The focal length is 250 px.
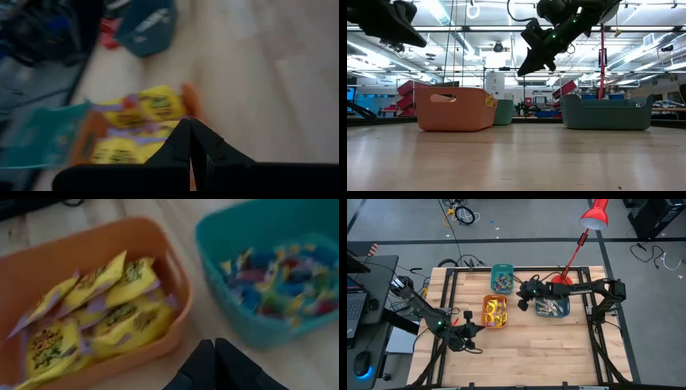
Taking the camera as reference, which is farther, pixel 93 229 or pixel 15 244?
pixel 15 244

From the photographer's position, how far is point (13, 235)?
0.420 meters

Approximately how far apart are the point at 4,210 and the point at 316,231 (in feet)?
1.595

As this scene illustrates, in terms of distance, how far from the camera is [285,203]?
0.288 meters

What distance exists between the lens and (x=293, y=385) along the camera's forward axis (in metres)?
0.228

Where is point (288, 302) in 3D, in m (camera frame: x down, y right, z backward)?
(0.008, 0.128, -0.261)

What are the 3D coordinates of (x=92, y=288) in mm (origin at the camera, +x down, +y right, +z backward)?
(-5, -75, -251)

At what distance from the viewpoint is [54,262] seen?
0.877 feet

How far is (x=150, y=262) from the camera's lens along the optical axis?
0.879 feet

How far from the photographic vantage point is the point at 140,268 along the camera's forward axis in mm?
259

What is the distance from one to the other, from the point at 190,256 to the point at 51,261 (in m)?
0.170

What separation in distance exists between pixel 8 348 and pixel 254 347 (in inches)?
10.00

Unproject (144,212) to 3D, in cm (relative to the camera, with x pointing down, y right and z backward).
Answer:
(-13.1, -4.0, -41.3)

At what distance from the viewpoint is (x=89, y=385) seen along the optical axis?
9.95 inches

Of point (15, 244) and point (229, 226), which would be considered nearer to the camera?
point (229, 226)

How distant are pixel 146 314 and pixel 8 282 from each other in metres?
0.150

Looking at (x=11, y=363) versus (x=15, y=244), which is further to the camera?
(x=15, y=244)

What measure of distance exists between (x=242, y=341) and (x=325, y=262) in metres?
0.143

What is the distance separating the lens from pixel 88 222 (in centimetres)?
41.5

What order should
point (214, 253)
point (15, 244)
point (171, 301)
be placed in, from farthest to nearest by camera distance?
point (15, 244)
point (214, 253)
point (171, 301)

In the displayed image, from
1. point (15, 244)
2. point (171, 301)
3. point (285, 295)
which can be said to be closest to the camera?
point (171, 301)

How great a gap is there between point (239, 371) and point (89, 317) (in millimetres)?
204

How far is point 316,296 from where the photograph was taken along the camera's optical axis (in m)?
0.268
